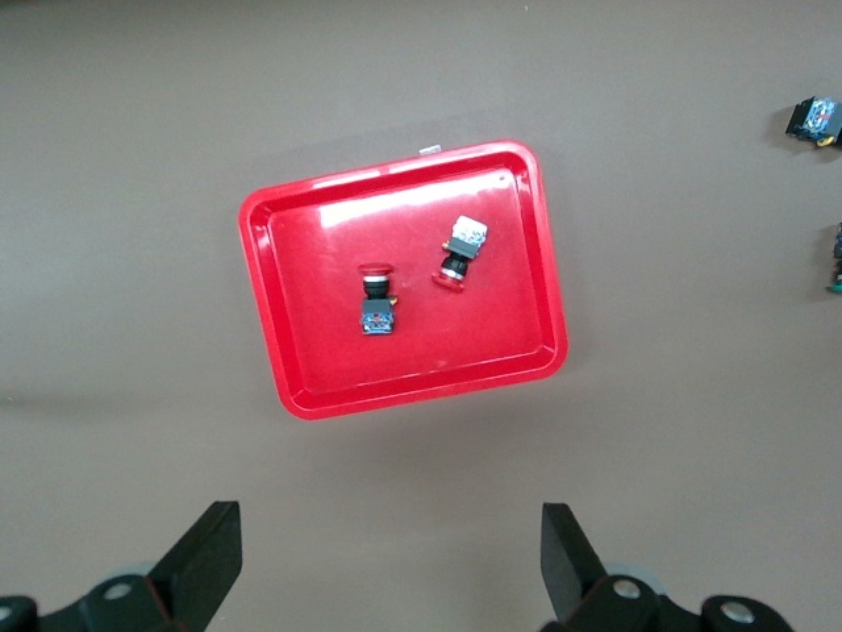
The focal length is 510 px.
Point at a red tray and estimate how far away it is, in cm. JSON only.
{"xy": [495, 335], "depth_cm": 60.7}
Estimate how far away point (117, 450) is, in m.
0.65
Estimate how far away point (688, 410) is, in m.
0.62
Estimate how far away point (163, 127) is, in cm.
58.0
